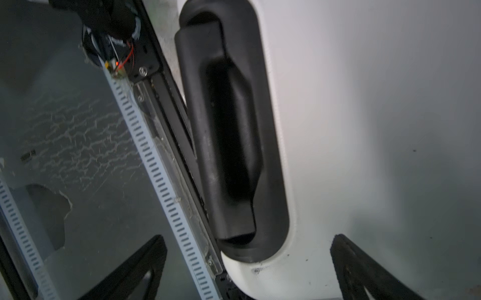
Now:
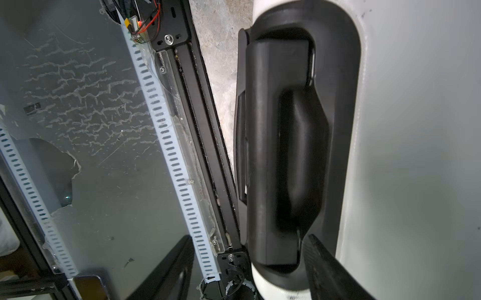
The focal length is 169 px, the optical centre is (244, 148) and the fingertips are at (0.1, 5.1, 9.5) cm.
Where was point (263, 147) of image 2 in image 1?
[201, 118]
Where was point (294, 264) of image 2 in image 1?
[253, 232]
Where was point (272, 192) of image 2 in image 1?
[216, 159]
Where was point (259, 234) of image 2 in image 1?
[214, 205]
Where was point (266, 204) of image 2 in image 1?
[214, 173]
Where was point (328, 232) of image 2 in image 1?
[274, 188]
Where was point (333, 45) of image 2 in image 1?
[234, 16]
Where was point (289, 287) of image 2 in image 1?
[253, 259]
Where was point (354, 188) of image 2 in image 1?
[285, 135]
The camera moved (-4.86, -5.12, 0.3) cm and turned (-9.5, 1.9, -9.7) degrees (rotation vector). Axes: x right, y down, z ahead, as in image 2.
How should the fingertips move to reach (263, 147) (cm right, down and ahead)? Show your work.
In image 1: (201, 118)
Lens distortion: small
With the camera's turn undone = (201, 118) rotated by (9.5, -1.9, 9.7) degrees = (201, 80)
Shift in y = 80 - 147 = -67 px
Pixels from centre = 80 - 148 = -68 px
Depth = (focal length · move down - pixels from centre · move ahead) / shift = (169 · (-5.12) - (-68) · 0.3) / (-67) = (-865.28 - (-20.4)) / (-67) = -844.88 / (-67) = 12.6 cm
Right of the camera = (x - centre x) · depth / focal length = (263 - 244) · 12.6 / 169 = 1.4 cm
Down from the camera = (y - centre y) · depth / focal length = (147 - 148) · 12.6 / 169 = -0.1 cm
Offset = (right, down, depth) - fingertips = (1.4, -0.1, 12.6) - (0.1, 5.1, 9.5) = (1.3, -5.2, 3.1) cm
Between the fingers? no
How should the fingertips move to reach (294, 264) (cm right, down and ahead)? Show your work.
In image 1: (253, 232)
Lens distortion: small
With the camera's turn undone = (253, 232) rotated by (9.5, -1.9, 9.7) degrees = (236, 199)
Shift in y = 199 - 264 = -65 px
Pixels from centre = 199 - 148 = 51 px
Depth = (focal length · move down - pixels from centre · move ahead) / shift = (169 · (-5.12) - 51 · 0.3) / (-65) = (-865.28 - 15.3) / (-65) = -880.58 / (-65) = 13.5 cm
Right of the camera ≈ 3.9 cm
Down from the camera ≈ 8.7 cm
Offset = (right, down, depth) - fingertips = (3.9, 8.7, 13.5) - (0.1, 5.1, 9.5) = (3.8, 3.6, 4.0) cm
Between the fingers? no
